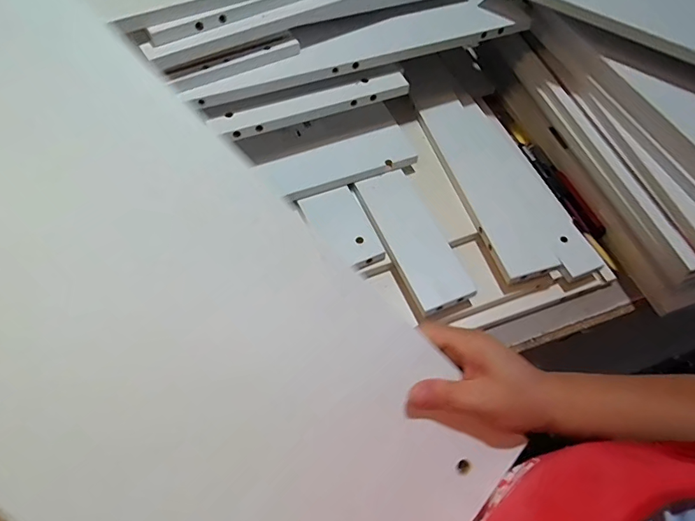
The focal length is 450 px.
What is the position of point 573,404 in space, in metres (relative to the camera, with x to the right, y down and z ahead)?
(0.170, 0.108, 0.323)

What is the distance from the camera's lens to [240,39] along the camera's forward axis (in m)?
0.622

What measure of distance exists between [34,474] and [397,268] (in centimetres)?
43.3

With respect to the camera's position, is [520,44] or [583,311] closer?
[583,311]

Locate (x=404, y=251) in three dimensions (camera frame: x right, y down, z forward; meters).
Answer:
(0.080, -0.012, 0.615)

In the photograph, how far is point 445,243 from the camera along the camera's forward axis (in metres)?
0.616

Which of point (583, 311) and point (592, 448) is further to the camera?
point (583, 311)

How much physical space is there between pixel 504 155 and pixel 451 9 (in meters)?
0.277

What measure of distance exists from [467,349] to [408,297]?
10.79 inches

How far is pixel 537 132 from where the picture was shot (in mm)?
793

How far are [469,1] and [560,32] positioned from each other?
158mm

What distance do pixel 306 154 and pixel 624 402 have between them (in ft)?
1.832

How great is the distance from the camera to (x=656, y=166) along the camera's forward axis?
58.0 cm

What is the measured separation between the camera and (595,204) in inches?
26.77

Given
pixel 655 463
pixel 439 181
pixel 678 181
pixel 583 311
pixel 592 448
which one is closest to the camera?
pixel 655 463

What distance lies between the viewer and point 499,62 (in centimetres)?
84.5

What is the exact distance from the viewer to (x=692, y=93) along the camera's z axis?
0.573 m

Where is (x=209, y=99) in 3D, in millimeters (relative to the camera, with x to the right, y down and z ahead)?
(-182, -216, 618)

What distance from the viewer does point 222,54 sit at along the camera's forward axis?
622mm

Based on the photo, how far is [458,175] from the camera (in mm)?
705

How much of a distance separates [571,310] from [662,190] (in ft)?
0.658

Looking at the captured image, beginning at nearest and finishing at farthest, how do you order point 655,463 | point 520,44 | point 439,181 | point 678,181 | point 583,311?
point 655,463 → point 678,181 → point 583,311 → point 439,181 → point 520,44
